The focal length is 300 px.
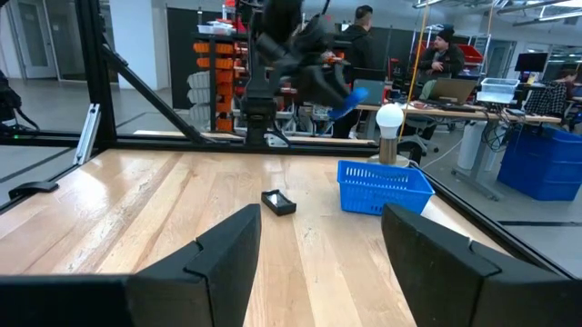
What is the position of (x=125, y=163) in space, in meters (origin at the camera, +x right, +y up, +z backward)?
(-0.356, 0.006, -0.636)

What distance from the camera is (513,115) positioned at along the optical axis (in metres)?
2.471

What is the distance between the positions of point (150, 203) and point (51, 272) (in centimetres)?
17.2

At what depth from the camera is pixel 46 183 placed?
513 mm

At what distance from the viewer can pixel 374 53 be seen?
230.6 centimetres

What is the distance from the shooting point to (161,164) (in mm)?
636

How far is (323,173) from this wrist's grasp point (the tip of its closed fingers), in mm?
544

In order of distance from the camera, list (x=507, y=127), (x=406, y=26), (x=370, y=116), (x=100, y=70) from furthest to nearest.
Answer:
(x=406, y=26) → (x=507, y=127) → (x=370, y=116) → (x=100, y=70)

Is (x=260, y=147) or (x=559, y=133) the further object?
(x=559, y=133)

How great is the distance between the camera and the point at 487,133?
9.008ft

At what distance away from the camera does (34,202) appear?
0.457m

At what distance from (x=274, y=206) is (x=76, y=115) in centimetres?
334.2

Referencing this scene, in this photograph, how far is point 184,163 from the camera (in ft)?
2.152

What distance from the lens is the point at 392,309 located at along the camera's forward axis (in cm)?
29.8

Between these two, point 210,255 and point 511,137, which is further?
point 511,137

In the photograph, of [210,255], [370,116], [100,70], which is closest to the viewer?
[210,255]

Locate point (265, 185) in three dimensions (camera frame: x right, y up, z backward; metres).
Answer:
(-0.047, -0.038, -0.567)

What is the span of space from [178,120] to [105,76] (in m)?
0.184

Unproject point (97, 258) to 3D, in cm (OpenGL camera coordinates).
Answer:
(-22.5, -10.8, -34.2)

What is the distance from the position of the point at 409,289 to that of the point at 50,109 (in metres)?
4.099

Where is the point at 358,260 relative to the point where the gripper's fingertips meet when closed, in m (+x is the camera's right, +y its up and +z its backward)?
(0.074, -0.099, -0.258)

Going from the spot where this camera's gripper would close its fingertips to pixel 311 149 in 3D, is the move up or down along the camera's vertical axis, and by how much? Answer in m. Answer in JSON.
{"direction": "up", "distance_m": 0.061}

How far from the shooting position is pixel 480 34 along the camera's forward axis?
4327 mm

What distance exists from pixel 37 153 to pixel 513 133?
4.441 m

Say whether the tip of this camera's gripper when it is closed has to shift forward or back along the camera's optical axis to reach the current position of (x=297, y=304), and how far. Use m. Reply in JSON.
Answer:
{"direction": "forward", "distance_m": 0.188}

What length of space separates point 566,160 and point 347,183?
3.143 metres

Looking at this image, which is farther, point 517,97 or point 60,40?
point 60,40
